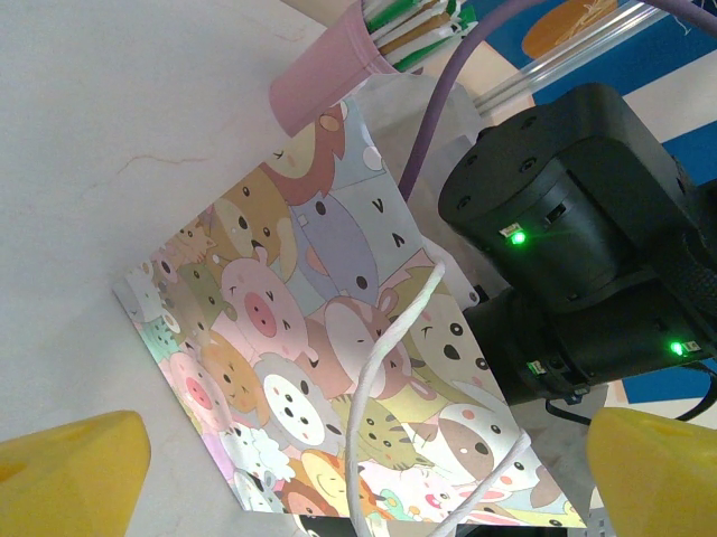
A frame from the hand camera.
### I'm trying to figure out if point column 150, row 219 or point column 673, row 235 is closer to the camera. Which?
point column 673, row 235

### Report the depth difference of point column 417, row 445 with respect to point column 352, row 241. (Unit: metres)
0.033

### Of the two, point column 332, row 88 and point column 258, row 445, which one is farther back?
point column 332, row 88

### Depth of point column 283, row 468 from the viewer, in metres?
0.294

